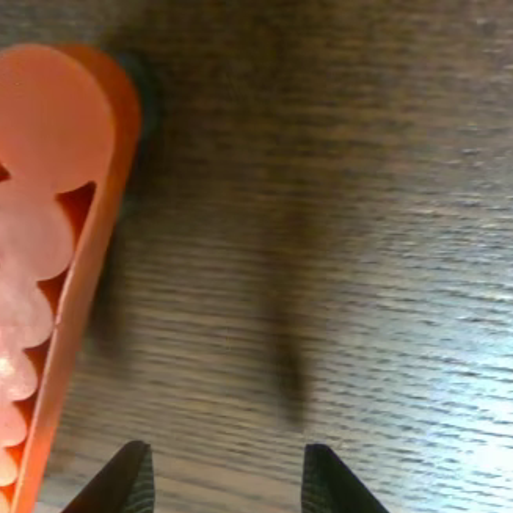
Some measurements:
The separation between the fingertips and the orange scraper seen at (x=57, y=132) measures 0.065 meters.
